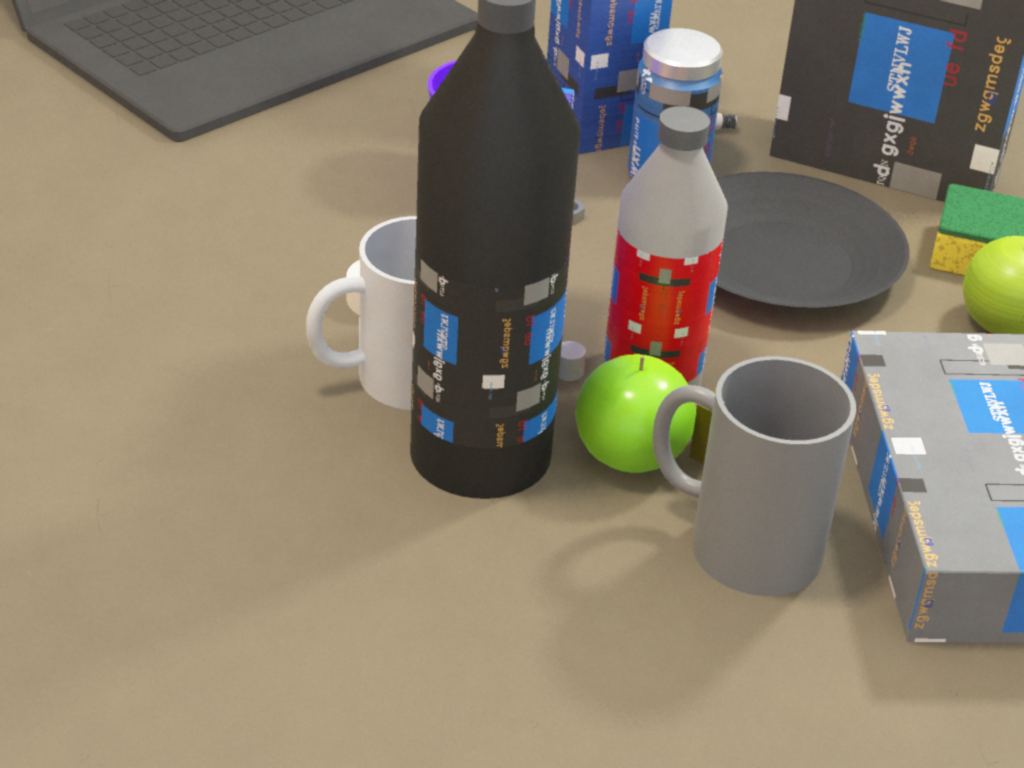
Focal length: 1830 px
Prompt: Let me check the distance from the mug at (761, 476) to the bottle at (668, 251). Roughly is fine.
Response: 18 cm.

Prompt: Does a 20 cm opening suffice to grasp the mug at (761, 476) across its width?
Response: Yes.

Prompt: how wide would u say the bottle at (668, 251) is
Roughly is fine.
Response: 6 cm.

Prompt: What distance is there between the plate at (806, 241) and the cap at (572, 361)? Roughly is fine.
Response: 25 cm.

